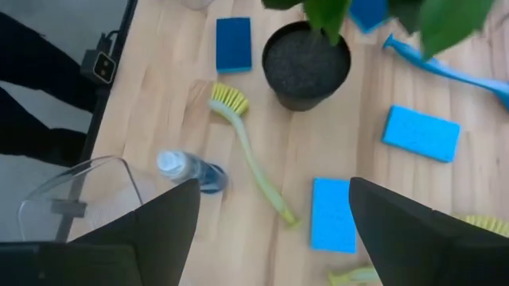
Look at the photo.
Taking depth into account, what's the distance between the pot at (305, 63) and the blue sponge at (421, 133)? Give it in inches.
They're about 8.5 inches apart.

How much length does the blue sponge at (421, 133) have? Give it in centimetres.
10.6 centimetres, roughly.

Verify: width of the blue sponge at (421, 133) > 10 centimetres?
No.

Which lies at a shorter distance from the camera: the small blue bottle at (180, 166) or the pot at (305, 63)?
the small blue bottle

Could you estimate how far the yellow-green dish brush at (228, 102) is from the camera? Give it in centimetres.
Around 42.0 centimetres.

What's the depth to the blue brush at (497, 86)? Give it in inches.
15.7 inches from the camera.

